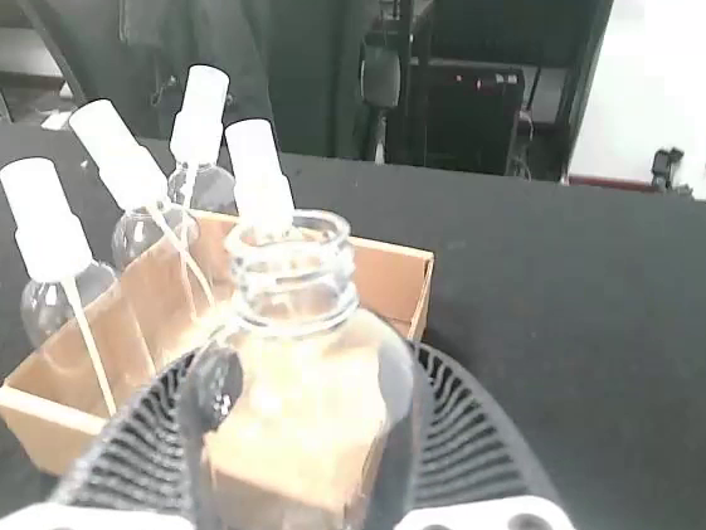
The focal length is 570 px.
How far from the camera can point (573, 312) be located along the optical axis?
33.2 centimetres

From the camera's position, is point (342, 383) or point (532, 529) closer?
point (532, 529)

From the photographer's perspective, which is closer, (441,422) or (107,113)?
(441,422)

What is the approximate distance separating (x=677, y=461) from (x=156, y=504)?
0.824 ft

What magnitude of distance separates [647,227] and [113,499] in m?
0.385

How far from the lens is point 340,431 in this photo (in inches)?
3.96

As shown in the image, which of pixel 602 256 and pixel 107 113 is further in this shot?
pixel 602 256

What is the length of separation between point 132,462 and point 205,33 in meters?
0.648

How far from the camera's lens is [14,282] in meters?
0.350

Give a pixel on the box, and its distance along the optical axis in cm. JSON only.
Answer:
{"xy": [399, 285], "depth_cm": 31.7}

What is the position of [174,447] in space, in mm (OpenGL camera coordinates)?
(-30, -30, -95)

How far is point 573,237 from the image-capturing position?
38.2 centimetres

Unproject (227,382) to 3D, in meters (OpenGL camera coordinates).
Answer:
(-0.023, -0.021, -0.104)

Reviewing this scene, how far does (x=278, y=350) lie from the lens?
0.338 ft

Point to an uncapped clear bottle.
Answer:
[298, 384]

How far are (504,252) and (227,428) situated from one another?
30.1 cm

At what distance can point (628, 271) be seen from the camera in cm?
35.5

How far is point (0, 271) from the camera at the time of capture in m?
0.358

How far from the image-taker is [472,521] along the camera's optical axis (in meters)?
0.077
